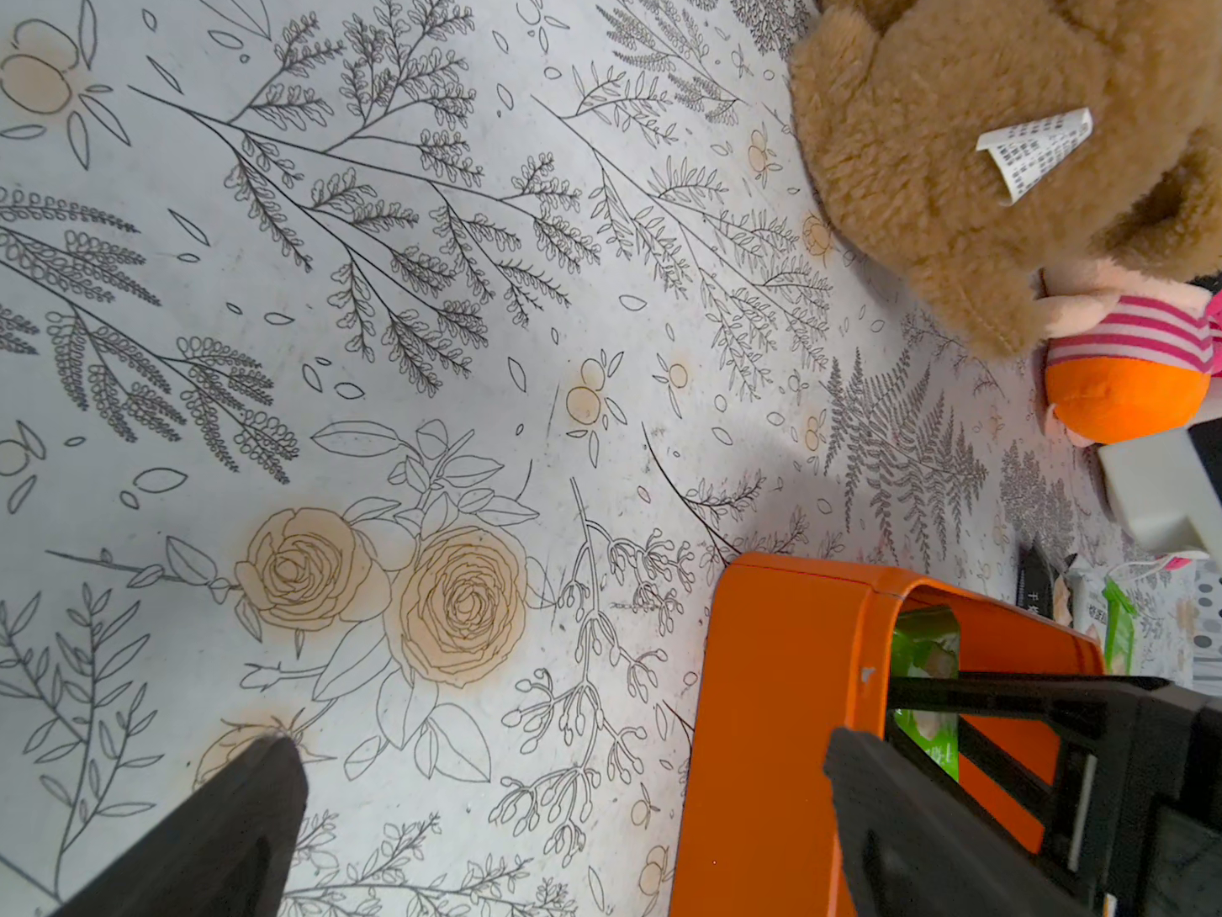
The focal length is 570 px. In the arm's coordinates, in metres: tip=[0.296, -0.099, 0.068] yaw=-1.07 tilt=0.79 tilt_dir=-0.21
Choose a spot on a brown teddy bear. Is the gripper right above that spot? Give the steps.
Brown teddy bear: at (1112, 21)
Spot straight below the gripper: (423, 669)
Error right in the picture: about 0.174 m
Error up in the picture: about 0.173 m
Picture right, in the arm's axes = (cos(yaw), sin(yaw)) = (cos(-1.07), sin(-1.07)) = (0.480, -0.877)
Picture up, in the arm's axes = (-sin(yaw), cos(yaw)) = (0.877, 0.480)
Move = error right * picture right + error up * picture up = 0.174 * (0.480, -0.877) + 0.173 * (0.877, 0.480) = (0.235, -0.070) m
Target = tip + move = (0.296, -0.099) + (0.235, -0.070) = (0.531, -0.169) m
Distance to move = sqrt(0.235^2 + (-0.070)^2) = 0.245 m
Lined up (within 0.02 m)? 0.245 >= 0.02, so no
